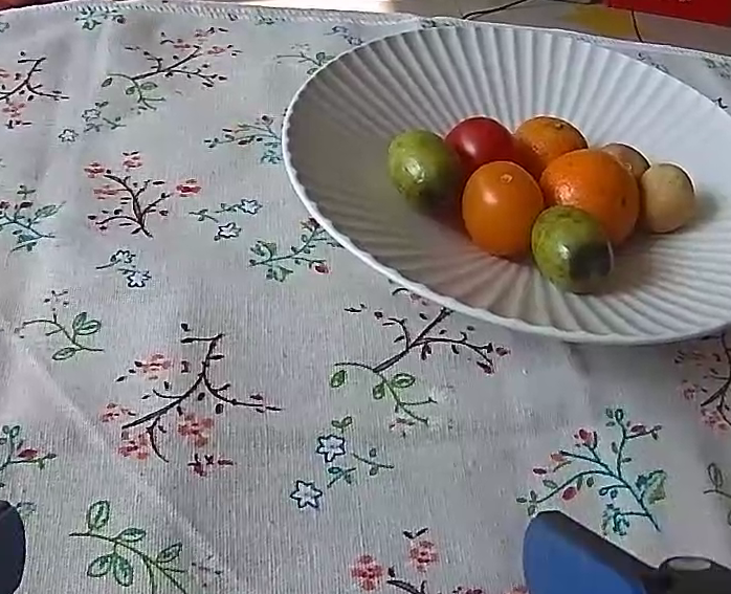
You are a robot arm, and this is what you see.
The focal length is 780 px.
Pixel (x=445, y=313) appears at a camera distance of 27.8 cm.
From the lens, pixel (x=231, y=369) is about 25.3 cm away.
Comparing how far pixel (x=715, y=15) and pixel (x=106, y=23) are from the camera, the nearer is pixel (x=106, y=23).
Pixel (x=535, y=1) appears at a camera distance of 126.3 cm.
Pixel (x=529, y=193) has a depth from the camera of 27.9 cm.
The distance from the camera to pixel (x=205, y=461) is 22.8 cm.
The distance of pixel (x=535, y=1) from pixel (x=529, y=193) is about 111.8 cm.
Straight-line distance, pixel (x=205, y=461) to pixel (x=231, y=369): 3.6 cm.
